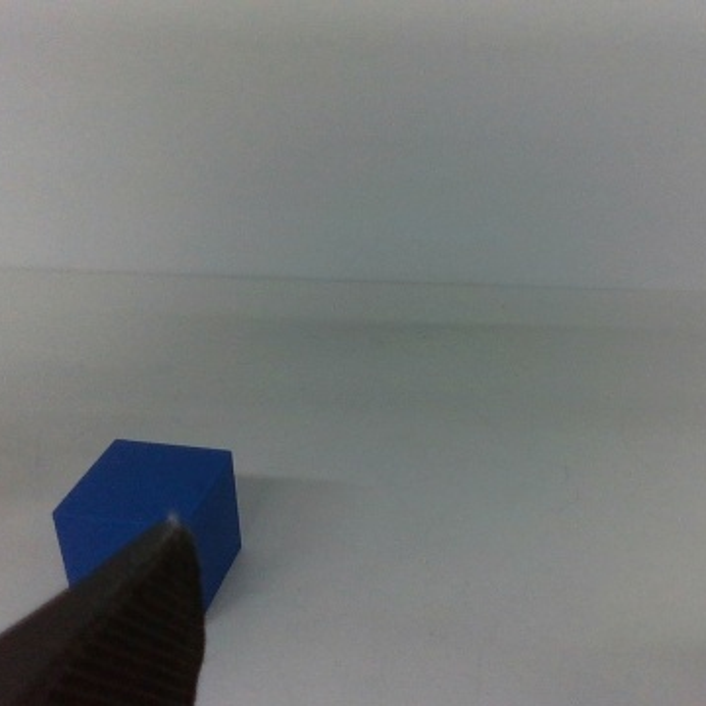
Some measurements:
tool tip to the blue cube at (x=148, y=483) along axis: 20.5cm
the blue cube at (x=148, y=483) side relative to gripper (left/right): Left
